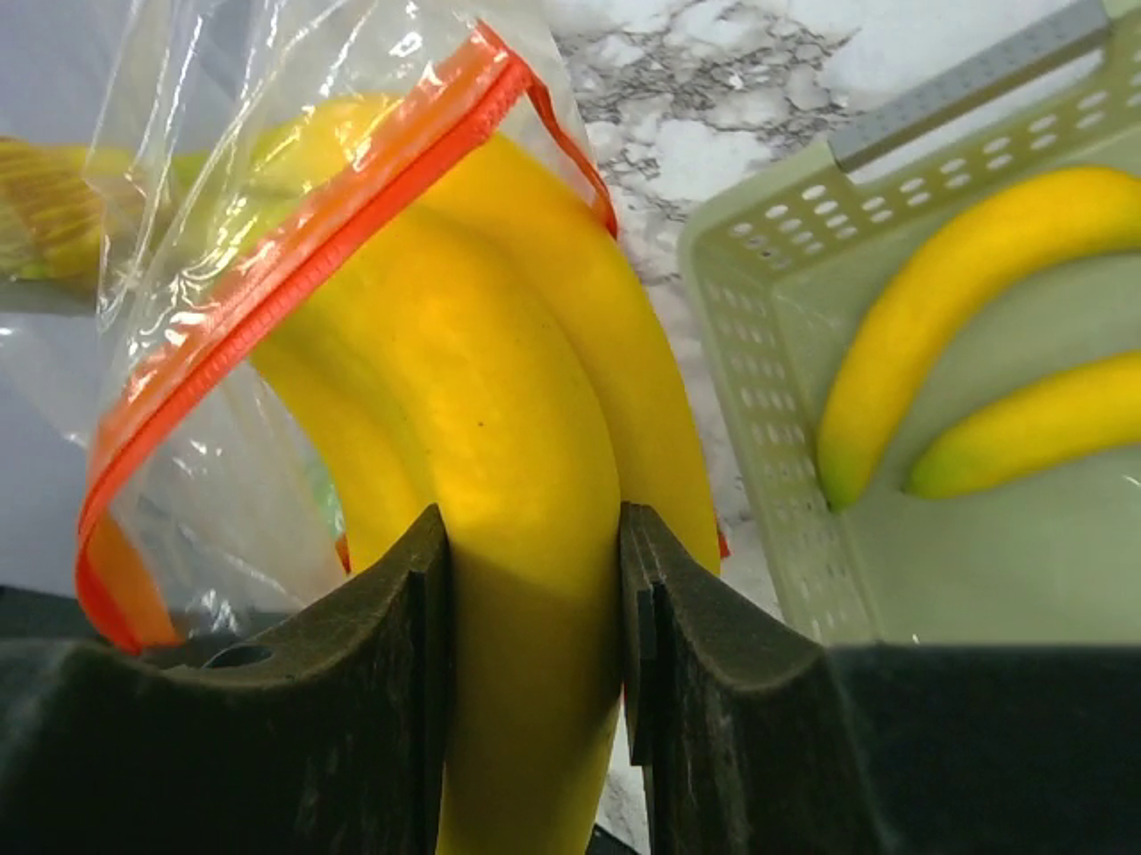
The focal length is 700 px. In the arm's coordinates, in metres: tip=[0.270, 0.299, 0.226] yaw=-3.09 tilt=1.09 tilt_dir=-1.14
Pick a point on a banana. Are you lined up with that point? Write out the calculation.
Banana: pixel (1075, 414)
Spot straight below the gripper: (750, 504)
Gap right in the picture ≈ 0.099 m
Gap up in the picture ≈ 0.029 m
Picture right, in the arm's axes = (cos(yaw), sin(yaw)) = (cos(-3.09), sin(-3.09)) = (-0.999, -0.052)
Picture up, in the arm's axes = (-sin(yaw), cos(yaw)) = (0.052, -0.999)
Move = gap right × picture right + gap up × picture up = 0.099 × (-0.999, -0.052) + 0.029 × (0.052, -0.999) = (-0.097, -0.034) m
Target = tip + move = (0.270, 0.299) + (-0.097, -0.034) = (0.173, 0.265) m
Length of the move = √((-0.097)² + (-0.034)²) = 0.103 m
Lined up (within 0.02 m)? 0.103 ≥ 0.02, so no
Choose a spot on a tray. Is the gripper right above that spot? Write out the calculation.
Tray: pixel (794, 250)
Spot straight below the gripper: (750, 504)
Gap right in the picture ≈ 0.004 m
Gap up in the picture ≈ 0.106 m
Picture right, in the arm's axes = (cos(yaw), sin(yaw)) = (cos(-3.09), sin(-3.09)) = (-0.999, -0.052)
Picture up, in the arm's axes = (-sin(yaw), cos(yaw)) = (0.052, -0.999)
Move = gap right × picture right + gap up × picture up = 0.004 × (-0.999, -0.052) + 0.106 × (0.052, -0.999) = (0.002, -0.106) m
Target = tip + move = (0.270, 0.299) + (0.002, -0.106) = (0.272, 0.193) m
Length of the move = √(0.002² + (-0.106)²) = 0.106 m
Lined up (within 0.02 m)? 0.106 ≥ 0.02, so no
